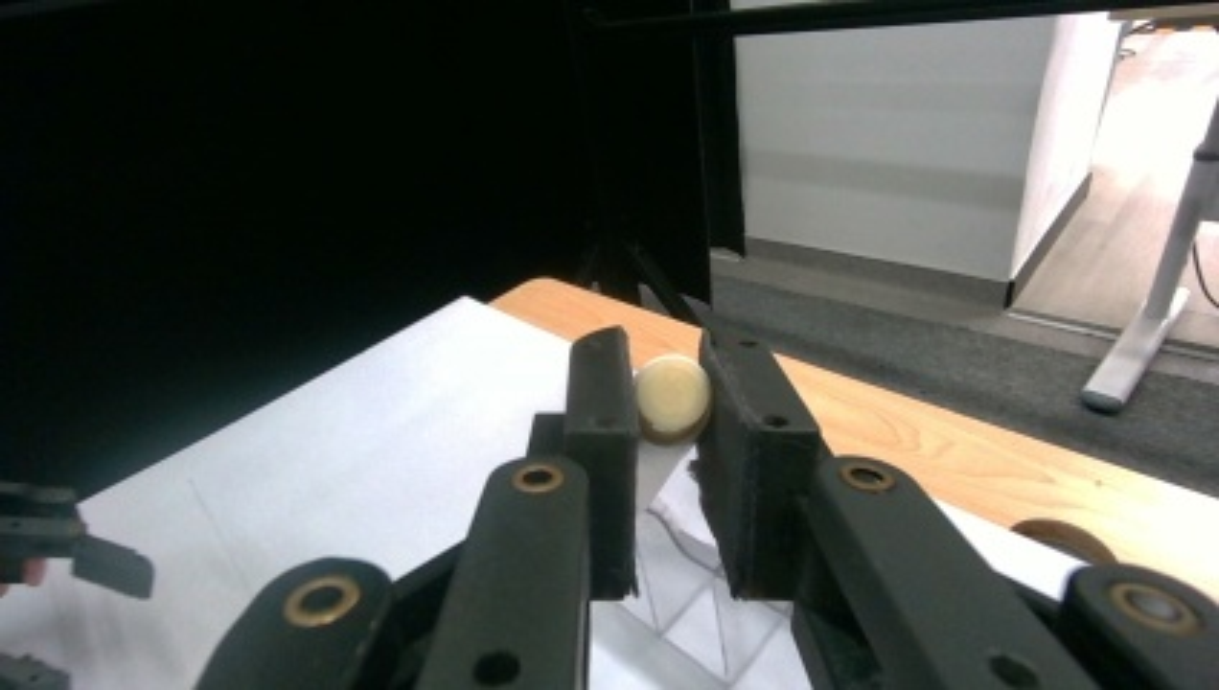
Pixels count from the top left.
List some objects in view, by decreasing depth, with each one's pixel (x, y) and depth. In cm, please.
1. white metal desk leg: [1119, 372]; 125.0 cm
2. black curtain: [208, 211]; 89.2 cm
3. white paper sheet: [383, 458]; 46.8 cm

